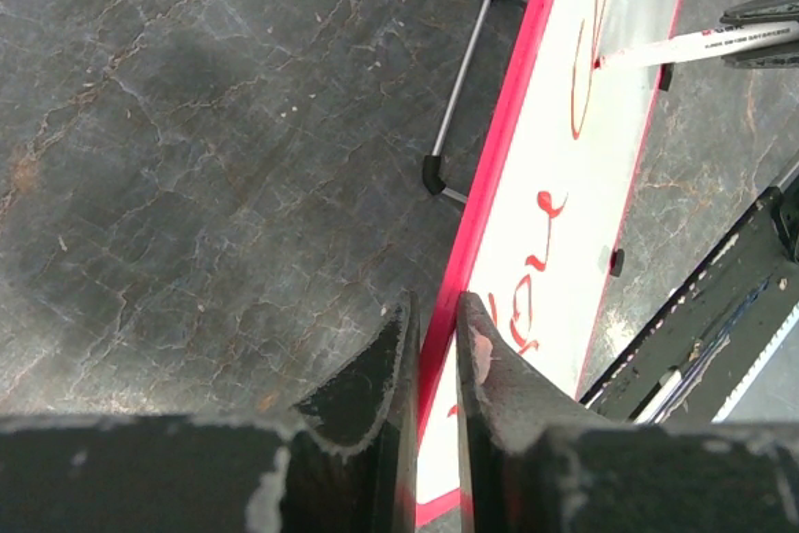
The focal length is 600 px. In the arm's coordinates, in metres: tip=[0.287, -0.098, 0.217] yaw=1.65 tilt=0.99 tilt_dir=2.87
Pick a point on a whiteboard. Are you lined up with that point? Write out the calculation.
Whiteboard: at (571, 117)
Going straight down, the gripper lands at: (267, 269)
Offset right in the picture ≈ 0.072 m
Offset up in the picture ≈ 0.060 m
Picture right, in the arm's axes = (cos(yaw), sin(yaw)) = (cos(1.65), sin(1.65)) = (-0.079, 0.997)
Picture up, in the arm's axes = (-sin(yaw), cos(yaw)) = (-0.997, -0.079)
Move = offset right × picture right + offset up × picture up = 0.072 × (-0.079, 0.997) + 0.060 × (-0.997, -0.079) = (-0.066, 0.067) m
New position = tip + move = (0.287, -0.098) + (-0.066, 0.067) = (0.221, -0.031) m
Distance to move = √((-0.066)² + 0.067²) = 0.094 m
Lined up (within 0.02 m)? 0.094 ≥ 0.02, so no
